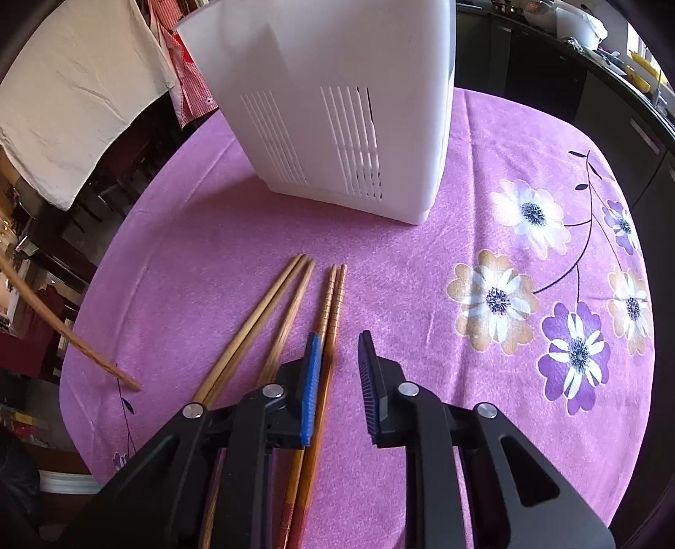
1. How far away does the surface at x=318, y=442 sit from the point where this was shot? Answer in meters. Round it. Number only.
0.12
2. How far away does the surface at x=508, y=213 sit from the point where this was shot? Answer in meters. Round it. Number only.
0.16
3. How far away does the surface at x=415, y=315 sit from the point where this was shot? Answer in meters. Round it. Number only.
0.14
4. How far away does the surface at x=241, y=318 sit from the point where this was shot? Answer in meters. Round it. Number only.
0.16
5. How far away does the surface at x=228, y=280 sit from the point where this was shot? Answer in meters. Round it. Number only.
0.18
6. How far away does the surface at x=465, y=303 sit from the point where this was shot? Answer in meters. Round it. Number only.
0.14
